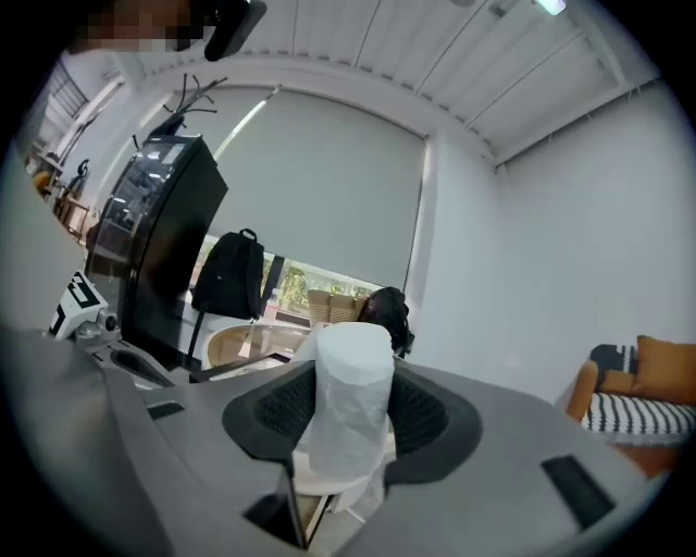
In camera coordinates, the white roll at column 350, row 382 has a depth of 8.1 cm.
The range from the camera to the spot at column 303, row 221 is 106.1 cm.
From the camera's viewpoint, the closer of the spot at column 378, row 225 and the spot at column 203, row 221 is the spot at column 203, row 221.
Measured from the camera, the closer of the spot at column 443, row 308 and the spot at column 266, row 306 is the spot at column 266, row 306.
